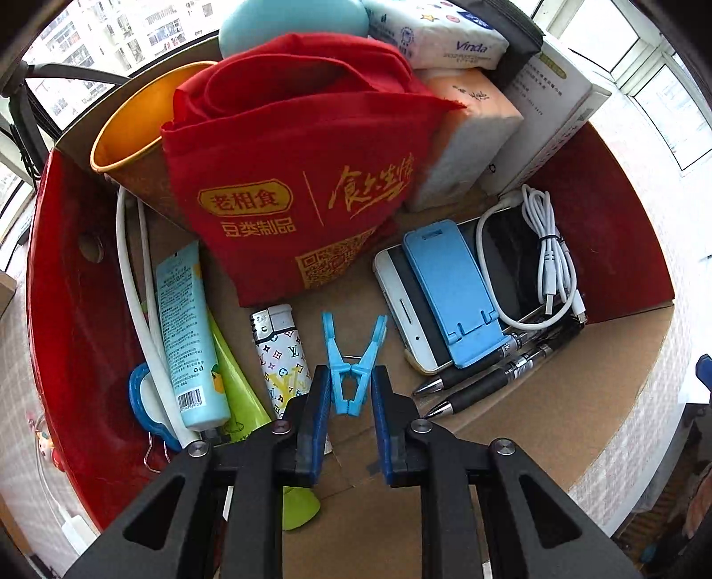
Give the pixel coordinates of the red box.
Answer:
(85, 321)

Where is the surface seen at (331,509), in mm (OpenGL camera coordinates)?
(-12, -121, -124)

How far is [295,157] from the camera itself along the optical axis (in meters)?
0.071

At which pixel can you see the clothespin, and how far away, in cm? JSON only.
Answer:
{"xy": [362, 364], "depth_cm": 11.7}

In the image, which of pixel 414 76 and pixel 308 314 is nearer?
pixel 414 76

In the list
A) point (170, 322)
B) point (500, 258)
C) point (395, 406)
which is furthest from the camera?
point (500, 258)

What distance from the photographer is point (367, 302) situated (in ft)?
0.475

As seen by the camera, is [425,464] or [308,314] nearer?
[425,464]

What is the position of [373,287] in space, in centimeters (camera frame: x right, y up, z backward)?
(1.2, 0.7, -14.6)

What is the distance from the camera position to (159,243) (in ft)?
0.460

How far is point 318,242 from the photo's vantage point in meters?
0.098

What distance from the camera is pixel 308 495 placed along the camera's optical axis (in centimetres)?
10.9

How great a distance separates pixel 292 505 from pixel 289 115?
0.154 metres

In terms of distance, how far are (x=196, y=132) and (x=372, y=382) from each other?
0.110m

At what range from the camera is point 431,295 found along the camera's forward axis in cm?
13.4

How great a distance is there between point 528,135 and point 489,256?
0.077 metres

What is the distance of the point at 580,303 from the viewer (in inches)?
4.98

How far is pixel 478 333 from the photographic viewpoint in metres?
0.135

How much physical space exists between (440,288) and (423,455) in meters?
0.088
